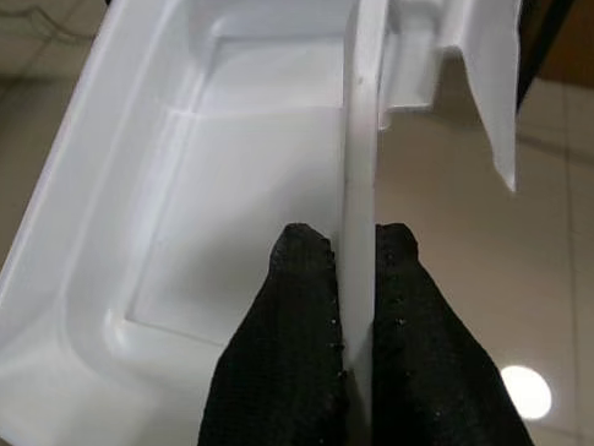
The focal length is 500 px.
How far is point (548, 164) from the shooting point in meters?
0.865

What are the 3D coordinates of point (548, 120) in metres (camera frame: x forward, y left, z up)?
(0.910, -0.469, 0.191)

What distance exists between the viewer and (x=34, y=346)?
0.156m

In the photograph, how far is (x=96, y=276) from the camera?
16.3 cm

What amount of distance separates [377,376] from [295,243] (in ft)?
0.082

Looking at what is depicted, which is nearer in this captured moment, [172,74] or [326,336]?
[326,336]

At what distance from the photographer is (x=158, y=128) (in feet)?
0.582

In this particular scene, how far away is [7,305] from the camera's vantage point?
0.153 metres

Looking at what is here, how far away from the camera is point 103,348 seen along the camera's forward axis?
158 millimetres

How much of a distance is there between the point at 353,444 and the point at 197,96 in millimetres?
150

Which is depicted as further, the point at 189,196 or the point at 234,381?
the point at 189,196

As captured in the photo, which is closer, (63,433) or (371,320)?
(371,320)

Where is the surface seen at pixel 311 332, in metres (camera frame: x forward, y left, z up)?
(0.062, -0.002, -0.014)

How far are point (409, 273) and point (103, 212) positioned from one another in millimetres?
123

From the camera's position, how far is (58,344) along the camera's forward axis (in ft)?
0.517

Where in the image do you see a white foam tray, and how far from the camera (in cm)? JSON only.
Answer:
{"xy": [221, 200], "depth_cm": 16.0}

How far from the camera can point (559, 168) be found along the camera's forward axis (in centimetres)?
86.0

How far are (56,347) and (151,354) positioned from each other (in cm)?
3.1
